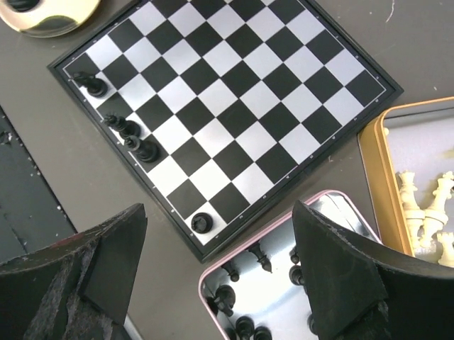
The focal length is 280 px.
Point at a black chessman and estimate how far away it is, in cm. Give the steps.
Location: (96, 88)
Endpoints: (73, 75), (106, 92)
Apparent span = sqrt((106 - 73)**2 + (92 - 75)**2) = 37 px
Physical span ~ 4.2 cm
Depth = focal length * physical span / apparent span = 280 * 4.2 / 37 = 31.8 cm
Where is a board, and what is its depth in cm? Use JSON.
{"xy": [246, 91], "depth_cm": 33.7}
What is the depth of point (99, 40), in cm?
35.4
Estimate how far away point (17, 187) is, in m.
0.351
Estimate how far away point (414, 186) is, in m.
0.315
